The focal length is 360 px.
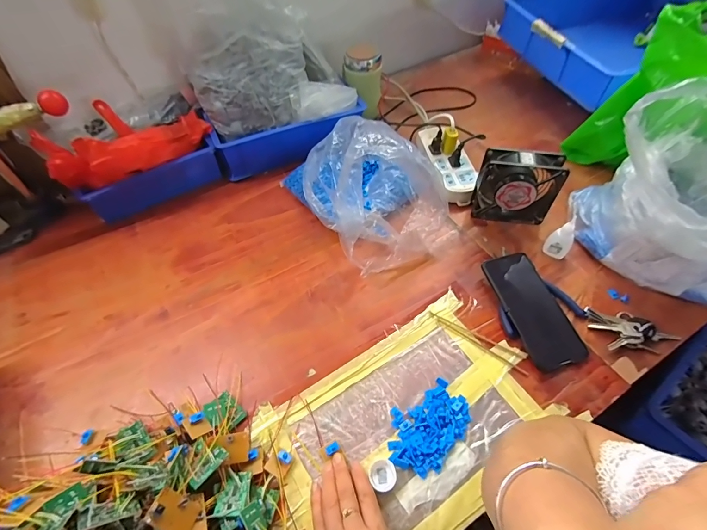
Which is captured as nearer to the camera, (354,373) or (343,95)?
(354,373)

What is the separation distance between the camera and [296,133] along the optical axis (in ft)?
2.378

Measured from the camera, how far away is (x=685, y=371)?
78.7 centimetres

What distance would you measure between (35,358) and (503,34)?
3.855 feet

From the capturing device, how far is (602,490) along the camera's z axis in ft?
0.798

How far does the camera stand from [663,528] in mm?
88

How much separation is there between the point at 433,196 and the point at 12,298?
700 millimetres

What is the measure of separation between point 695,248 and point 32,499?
79.2 centimetres

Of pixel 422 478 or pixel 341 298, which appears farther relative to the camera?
pixel 341 298

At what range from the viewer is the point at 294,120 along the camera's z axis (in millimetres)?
715

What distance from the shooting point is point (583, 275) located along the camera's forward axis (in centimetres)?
56.9

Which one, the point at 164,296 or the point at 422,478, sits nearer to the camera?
the point at 422,478

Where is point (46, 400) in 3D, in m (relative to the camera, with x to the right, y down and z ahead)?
(-0.407, 0.179, 0.477)

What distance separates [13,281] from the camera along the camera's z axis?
607 mm

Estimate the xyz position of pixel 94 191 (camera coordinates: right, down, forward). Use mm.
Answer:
(-453, -128, 630)

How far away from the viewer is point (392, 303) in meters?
0.549

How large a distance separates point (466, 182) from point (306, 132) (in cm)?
33.1

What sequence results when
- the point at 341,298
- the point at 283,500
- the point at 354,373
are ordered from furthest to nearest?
the point at 341,298, the point at 354,373, the point at 283,500

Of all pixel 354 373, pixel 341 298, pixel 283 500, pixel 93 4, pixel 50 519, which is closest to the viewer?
pixel 50 519

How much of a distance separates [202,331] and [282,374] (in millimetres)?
141

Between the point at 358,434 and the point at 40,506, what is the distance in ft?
1.001

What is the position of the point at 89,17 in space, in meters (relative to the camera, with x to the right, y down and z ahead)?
(-0.447, -0.420, 0.610)

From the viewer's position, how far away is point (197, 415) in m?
0.416
